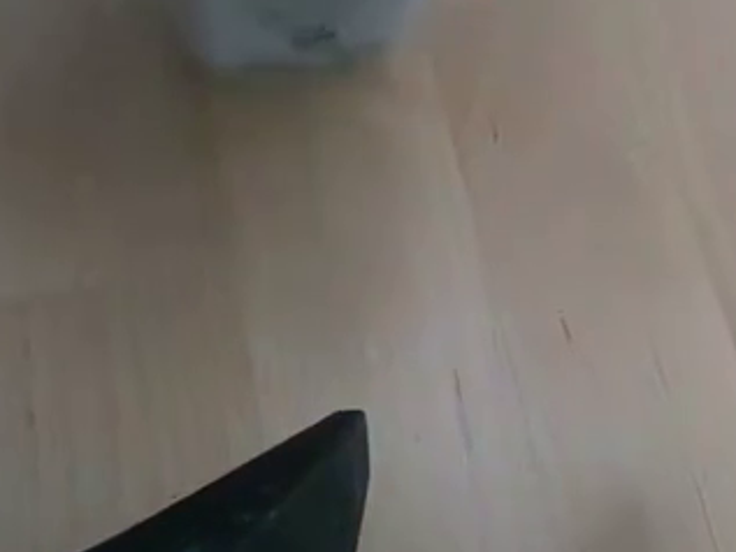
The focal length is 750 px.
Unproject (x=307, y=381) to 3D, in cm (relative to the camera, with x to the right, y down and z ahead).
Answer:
(-1.1, 2.0, 14.4)

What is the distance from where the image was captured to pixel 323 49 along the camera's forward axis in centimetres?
16.6

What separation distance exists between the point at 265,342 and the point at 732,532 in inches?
3.77

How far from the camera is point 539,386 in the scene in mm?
143

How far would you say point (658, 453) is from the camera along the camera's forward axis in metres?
0.14

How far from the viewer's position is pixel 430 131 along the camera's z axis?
6.53 inches

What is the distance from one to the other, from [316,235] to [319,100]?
0.03 metres

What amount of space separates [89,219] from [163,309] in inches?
0.94

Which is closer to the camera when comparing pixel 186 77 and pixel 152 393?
pixel 152 393

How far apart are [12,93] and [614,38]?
13.0cm

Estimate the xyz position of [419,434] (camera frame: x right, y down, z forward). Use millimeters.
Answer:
(10, 30, 140)

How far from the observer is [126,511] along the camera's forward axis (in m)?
0.14

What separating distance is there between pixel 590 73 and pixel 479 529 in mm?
106

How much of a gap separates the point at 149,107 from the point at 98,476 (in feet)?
0.25

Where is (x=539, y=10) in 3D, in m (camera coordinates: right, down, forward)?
(0.041, -0.063, 0.180)

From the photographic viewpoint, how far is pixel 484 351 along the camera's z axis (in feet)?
0.48

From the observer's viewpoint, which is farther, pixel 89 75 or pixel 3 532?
pixel 89 75

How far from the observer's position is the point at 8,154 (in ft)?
0.54

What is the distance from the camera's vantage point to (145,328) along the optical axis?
0.488 ft

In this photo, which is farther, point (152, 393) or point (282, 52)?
point (282, 52)

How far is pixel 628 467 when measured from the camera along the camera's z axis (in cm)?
13.6
